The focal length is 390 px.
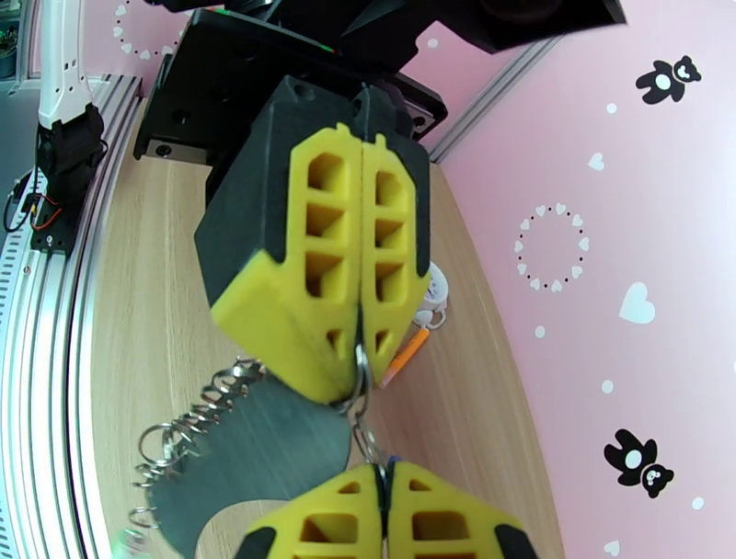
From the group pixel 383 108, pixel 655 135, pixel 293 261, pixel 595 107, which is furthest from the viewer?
pixel 595 107

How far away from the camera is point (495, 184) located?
812mm

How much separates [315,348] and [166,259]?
1.466 ft

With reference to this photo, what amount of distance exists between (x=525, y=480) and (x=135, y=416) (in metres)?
0.605

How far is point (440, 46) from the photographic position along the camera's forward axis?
0.698m

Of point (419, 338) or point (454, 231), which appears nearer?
point (419, 338)

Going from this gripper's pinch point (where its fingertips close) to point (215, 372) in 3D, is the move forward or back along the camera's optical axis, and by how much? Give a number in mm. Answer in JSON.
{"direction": "forward", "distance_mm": 317}

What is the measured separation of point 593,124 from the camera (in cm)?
60.6

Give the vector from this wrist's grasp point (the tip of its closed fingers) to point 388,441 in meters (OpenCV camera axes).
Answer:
(0.007, 0.152, 0.395)

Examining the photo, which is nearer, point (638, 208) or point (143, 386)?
point (143, 386)

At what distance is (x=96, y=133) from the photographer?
318mm

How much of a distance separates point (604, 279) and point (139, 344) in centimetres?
69.8

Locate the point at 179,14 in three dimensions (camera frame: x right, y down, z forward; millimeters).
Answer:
(-362, -493, 469)

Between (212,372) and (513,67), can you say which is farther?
(513,67)

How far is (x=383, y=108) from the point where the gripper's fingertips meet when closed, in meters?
0.098

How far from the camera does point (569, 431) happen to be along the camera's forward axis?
60.2 cm

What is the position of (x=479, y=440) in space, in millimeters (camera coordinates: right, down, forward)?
(156, 240, 569)

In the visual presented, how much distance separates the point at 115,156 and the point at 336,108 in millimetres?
561

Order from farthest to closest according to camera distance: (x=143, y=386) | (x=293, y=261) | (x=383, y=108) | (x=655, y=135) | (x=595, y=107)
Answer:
(x=595, y=107), (x=655, y=135), (x=143, y=386), (x=383, y=108), (x=293, y=261)

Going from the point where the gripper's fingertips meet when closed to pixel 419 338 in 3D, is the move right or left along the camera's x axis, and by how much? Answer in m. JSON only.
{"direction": "right", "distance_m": 0.054}

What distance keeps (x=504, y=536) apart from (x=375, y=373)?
48 millimetres

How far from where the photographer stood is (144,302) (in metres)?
0.394

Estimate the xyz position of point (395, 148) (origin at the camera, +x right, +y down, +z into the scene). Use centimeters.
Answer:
(0.3, -3.7, 9.6)

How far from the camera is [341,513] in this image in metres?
0.067

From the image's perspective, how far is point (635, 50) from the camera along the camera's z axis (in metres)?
0.506

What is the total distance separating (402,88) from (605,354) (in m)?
0.611

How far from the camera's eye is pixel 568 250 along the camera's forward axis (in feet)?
2.144
